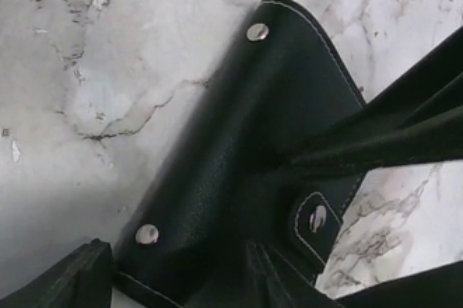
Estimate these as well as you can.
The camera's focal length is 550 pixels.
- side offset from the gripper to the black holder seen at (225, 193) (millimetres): right 15
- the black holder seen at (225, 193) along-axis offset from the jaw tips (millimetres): 21
